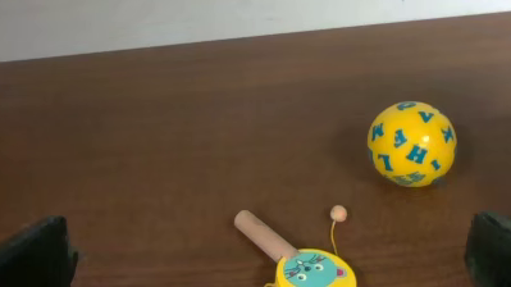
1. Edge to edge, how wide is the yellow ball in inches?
2.6
